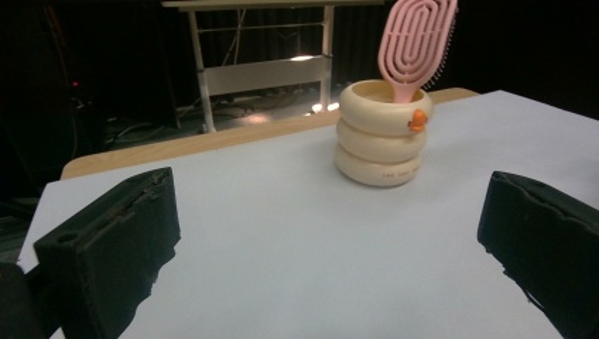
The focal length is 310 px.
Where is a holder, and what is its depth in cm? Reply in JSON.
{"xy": [382, 133], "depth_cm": 30.9}
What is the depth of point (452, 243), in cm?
27.6
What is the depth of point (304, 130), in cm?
50.0
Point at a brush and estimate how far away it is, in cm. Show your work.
Location: (416, 41)
Edges: (382, 40), (444, 56)
Size in the image = √((444 − 382)² + (56 − 40)²) = 64 px
True size ≈ 6.5 cm
Depth = focal length × true size / size in the image = 310 × 6.5 / 64 = 31.5 cm
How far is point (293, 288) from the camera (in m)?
0.24
